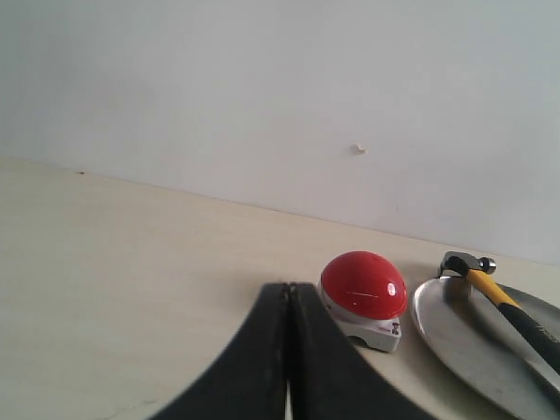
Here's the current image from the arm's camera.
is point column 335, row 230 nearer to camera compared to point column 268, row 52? No.
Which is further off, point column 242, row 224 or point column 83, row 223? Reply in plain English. In terms of distance to the camera, between point column 242, row 224 and point column 83, row 223 the larger belongs to point column 242, row 224.
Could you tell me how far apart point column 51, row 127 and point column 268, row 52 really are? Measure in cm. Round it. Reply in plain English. Between point column 51, row 127 and point column 268, row 52, the distance is 32 cm.
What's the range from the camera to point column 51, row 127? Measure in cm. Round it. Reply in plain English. In camera coordinates, point column 51, row 127 has a depth of 66 cm.
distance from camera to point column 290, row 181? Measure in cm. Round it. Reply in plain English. The depth at point column 290, row 181 is 70 cm.
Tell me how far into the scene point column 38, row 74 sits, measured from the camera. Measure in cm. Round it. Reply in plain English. From the look of it, point column 38, row 74 is 62 cm from the camera.
